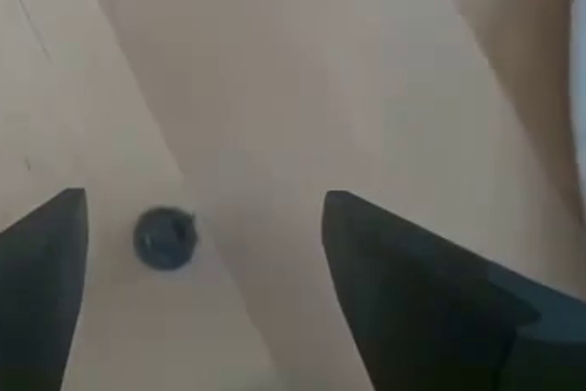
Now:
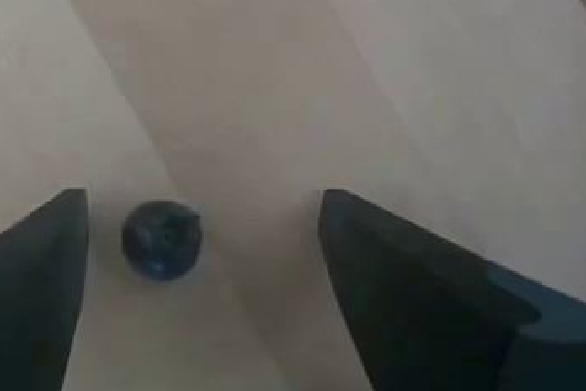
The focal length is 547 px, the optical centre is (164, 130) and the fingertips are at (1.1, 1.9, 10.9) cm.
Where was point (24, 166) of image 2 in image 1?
[66, 172]
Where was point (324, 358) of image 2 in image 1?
[305, 338]
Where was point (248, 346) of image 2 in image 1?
[241, 326]
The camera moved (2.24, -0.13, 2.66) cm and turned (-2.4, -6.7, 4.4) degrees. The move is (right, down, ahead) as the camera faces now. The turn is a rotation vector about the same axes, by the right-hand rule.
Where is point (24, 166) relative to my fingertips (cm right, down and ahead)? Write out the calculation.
Match in image 1: (66, 172)
Lens distortion: small
With the camera's turn undone = (66, 172) rotated by (2.4, 6.7, -4.4) degrees = (134, 153)
Parallax in x = 134 − 24 = 110 px
Pixels from centre = 134 − 164 = -30 px
Depth = (focal length × move right − pixels from centre × move ahead) / parallax = (547 × 2.24 − (-30) × 2.66) / 110 = (1225.28 − (-79.8)) / 110 = 1305.08 / 110 = 11.9 cm
Right of the camera = (x − centre x) × depth / focal length = (24 − 164) × 11.9 / 547 = -3.0 cm
Down from the camera = (y − centre y) × depth / focal length = (166 − 130) × 11.9 / 547 = 0.8 cm
From the fingertips = (right, down, depth) − fingertips = (-3.0, 0.8, 11.9) − (1.1, 1.9, 10.9) = (-4.1, -1.1, 1.0) cm
Between the fingers? maybe
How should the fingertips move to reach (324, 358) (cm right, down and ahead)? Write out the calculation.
Match in image 1: (305, 338)
Lens distortion: small
With the camera's turn undone = (305, 338) rotated by (2.4, 6.7, -4.4) degrees = (388, 306)
Parallax in x = 388 − 324 = 64 px
Pixels from centre = 388 − 164 = 224 px
Depth = (focal length × move right − pixels from centre × move ahead) / parallax = (547 × 2.24 − 224 × 2.66) / 64 = (1225.28 − 595.84) / 64 = 629.44 / 64 = 9.8 cm
Right of the camera = (x − centre x) × depth / focal length = (324 − 164) × 9.8 / 547 = 2.9 cm
Down from the camera = (y − centre y) × depth / focal length = (358 − 130) × 9.8 / 547 = 4.1 cm
From the fingertips = (right, down, depth) − fingertips = (2.9, 4.1, 9.8) − (1.1, 1.9, 10.9) = (1.8, 2.2, -1.1) cm
Between the fingers? maybe
